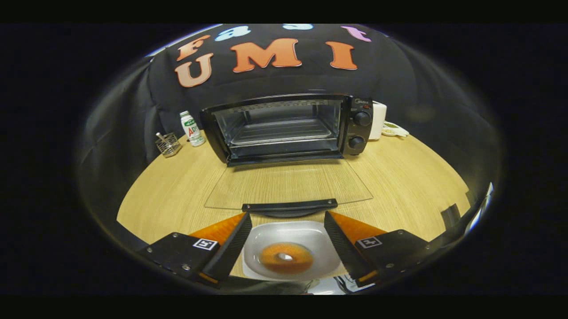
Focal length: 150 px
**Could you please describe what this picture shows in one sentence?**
A two-fingered gripper is positioned over a pale dish holding an orange-brown round item, in front of a black toaster oven with its door open on a light wooden table.

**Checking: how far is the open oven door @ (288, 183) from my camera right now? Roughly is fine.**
12 inches

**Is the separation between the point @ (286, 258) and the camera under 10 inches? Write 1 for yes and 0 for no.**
1

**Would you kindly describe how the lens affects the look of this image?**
The wide fisheye lens makes the scene look curved and leaves the edges of the frame black.

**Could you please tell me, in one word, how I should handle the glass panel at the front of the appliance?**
Gently

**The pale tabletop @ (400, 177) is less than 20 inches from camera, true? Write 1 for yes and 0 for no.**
1

